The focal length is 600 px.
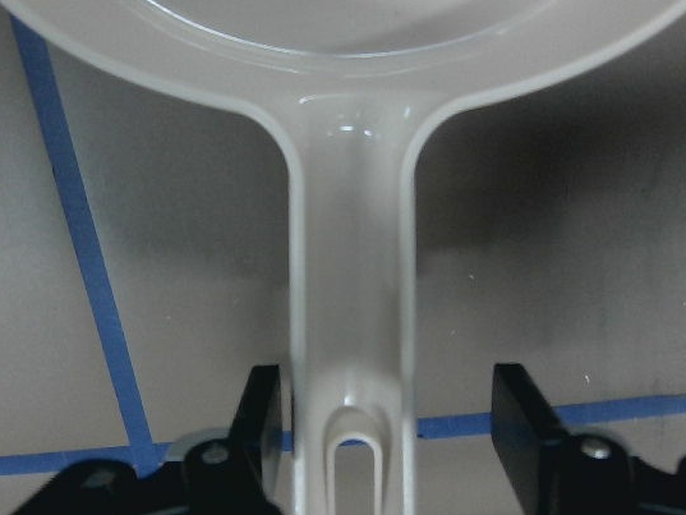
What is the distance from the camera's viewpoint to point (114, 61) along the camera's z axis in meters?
0.14

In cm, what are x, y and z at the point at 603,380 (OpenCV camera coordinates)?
(10.2, 4.8, 23.4)

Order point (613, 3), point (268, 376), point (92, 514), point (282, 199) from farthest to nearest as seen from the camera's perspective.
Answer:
point (282, 199), point (613, 3), point (268, 376), point (92, 514)

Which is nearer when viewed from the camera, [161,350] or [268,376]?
[268,376]

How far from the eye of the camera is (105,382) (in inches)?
9.45

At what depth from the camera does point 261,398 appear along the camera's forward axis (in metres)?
0.13

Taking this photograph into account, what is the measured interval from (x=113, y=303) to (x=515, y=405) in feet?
0.52

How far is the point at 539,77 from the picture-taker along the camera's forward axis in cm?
15.2

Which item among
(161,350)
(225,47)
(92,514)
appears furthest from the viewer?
(161,350)

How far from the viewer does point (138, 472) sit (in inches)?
9.98

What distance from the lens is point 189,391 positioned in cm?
24.0

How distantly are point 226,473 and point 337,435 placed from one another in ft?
0.19

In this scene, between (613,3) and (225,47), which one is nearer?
(613,3)

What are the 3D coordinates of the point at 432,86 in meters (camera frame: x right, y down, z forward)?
(0.026, -0.051, 0.176)

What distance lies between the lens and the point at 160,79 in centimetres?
14.4

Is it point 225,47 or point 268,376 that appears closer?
point 268,376

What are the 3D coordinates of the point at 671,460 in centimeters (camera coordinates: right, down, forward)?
(13.5, 8.4, 24.5)

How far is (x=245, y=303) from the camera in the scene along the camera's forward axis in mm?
227

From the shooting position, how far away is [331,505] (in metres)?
0.16

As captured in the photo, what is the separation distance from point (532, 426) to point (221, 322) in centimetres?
13.8

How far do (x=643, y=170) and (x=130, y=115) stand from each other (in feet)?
0.59

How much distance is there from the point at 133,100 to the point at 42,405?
0.13 m
